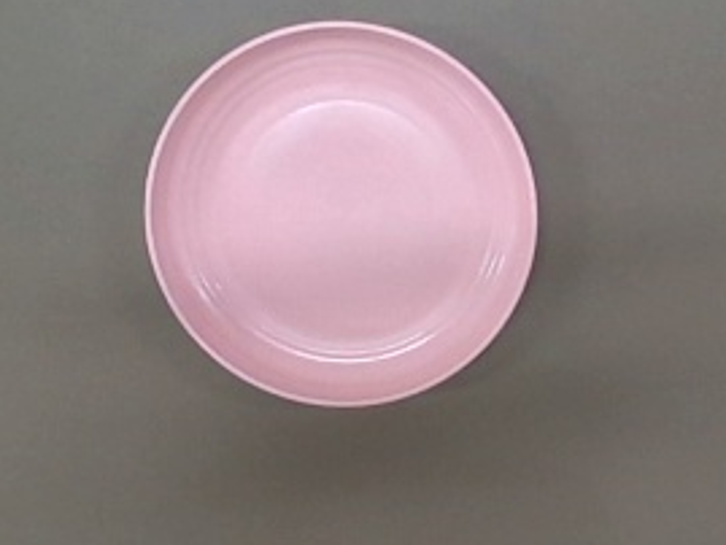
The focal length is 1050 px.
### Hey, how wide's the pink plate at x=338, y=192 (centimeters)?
I'd put it at 19.6 centimeters.

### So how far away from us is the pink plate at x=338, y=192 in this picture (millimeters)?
546 millimeters.

